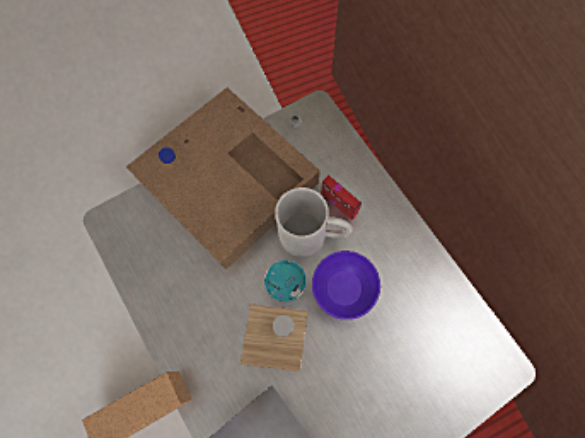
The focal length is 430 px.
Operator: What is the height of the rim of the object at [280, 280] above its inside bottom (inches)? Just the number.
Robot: 0.6
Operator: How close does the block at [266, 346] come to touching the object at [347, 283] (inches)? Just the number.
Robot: 0.7
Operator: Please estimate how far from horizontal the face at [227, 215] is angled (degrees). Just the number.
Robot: 0
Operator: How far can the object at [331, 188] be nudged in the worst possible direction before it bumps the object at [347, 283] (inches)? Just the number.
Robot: 2.3
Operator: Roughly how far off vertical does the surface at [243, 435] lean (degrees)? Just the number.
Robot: 23
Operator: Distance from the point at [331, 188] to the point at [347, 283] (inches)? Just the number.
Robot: 5.7
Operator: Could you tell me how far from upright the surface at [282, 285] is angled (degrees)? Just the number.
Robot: 89
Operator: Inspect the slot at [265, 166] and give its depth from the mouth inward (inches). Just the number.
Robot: 1.0
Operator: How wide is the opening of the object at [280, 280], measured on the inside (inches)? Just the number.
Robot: 2.3
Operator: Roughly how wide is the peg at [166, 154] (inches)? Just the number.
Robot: 0.9
